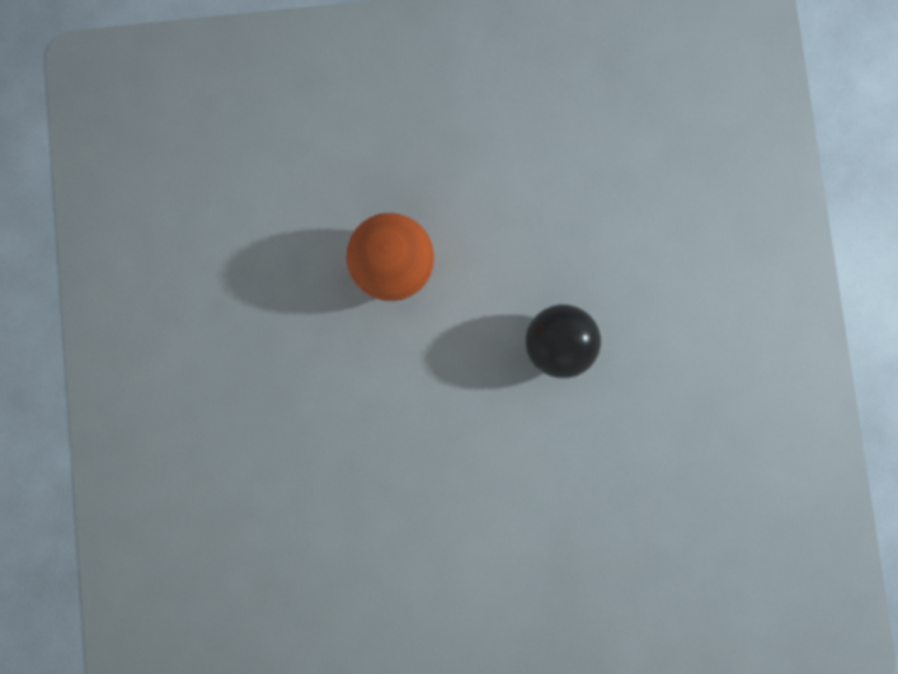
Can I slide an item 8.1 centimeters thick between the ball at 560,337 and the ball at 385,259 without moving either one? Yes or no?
no
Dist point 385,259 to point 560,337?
about 8.7 centimeters
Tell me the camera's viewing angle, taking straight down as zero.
about 3 deg
